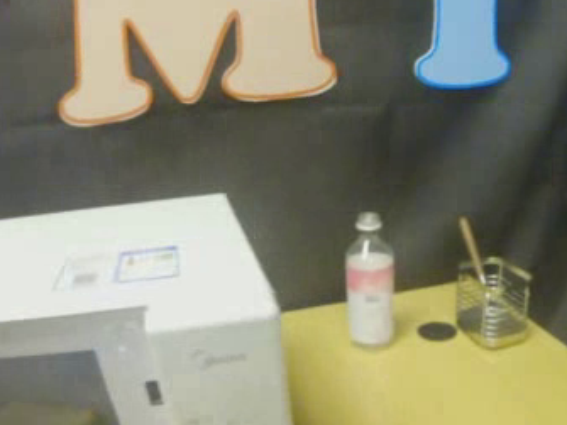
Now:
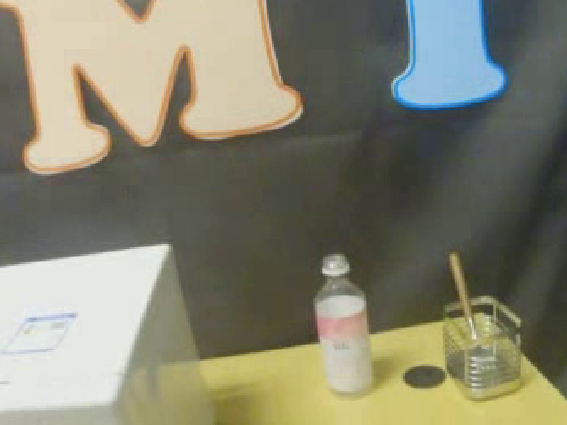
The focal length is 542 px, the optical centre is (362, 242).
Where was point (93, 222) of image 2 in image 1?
[118, 179]
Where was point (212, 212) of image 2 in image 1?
[240, 172]
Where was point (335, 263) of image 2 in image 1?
[368, 219]
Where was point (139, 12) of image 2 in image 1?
out of view
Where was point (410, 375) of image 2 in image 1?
[423, 330]
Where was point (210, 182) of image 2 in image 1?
[240, 143]
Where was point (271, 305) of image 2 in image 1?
[288, 265]
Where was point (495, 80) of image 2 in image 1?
[501, 67]
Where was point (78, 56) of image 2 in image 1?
[130, 11]
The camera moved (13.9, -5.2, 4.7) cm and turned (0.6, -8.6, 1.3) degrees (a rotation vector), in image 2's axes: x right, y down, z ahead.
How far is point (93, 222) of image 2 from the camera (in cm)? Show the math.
Match in image 1: (118, 179)
Lens distortion: too large to triangulate
Depth by eye ~ 65.8 cm
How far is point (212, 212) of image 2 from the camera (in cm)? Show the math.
Match in image 1: (240, 172)
Lens distortion: too large to triangulate
Depth by eye ~ 68.2 cm
